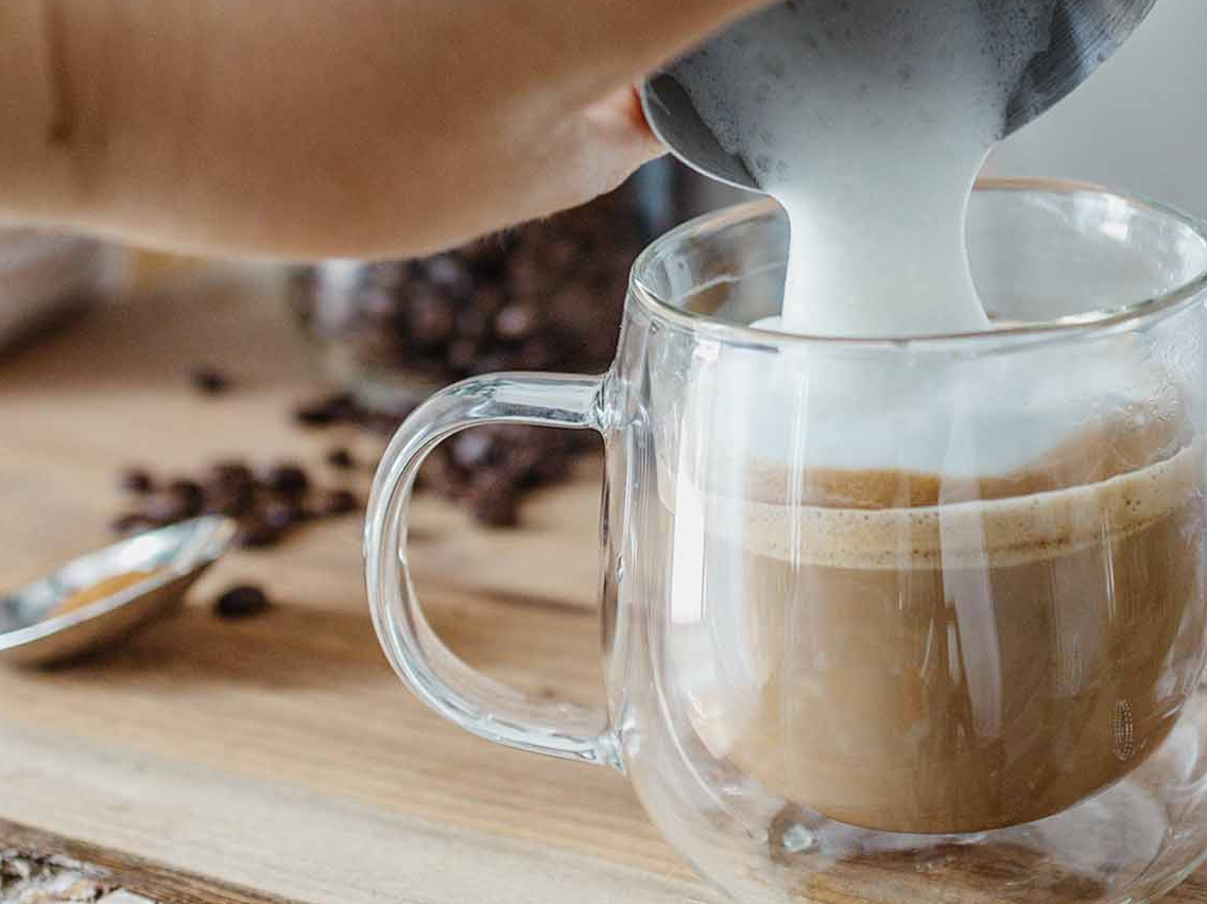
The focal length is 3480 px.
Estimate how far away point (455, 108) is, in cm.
37.7
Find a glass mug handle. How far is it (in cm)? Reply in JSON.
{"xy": [398, 590], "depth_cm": 47.2}
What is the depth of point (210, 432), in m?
0.67
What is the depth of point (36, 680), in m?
0.55
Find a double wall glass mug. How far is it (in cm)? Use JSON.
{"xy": [914, 575], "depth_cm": 42.8}
